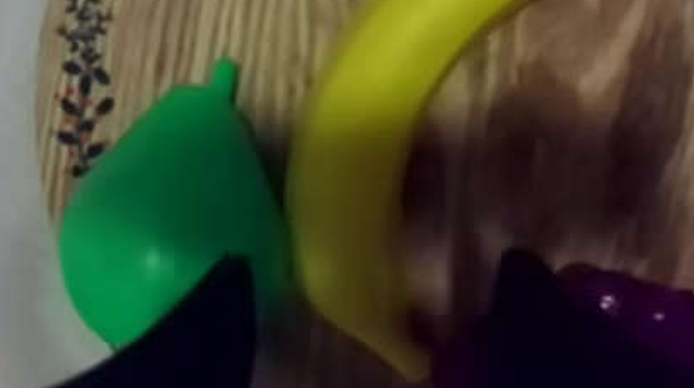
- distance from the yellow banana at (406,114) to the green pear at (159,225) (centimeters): 7.7
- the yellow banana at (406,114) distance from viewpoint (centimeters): 18.7
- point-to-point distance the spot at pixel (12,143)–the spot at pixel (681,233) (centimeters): 26.6
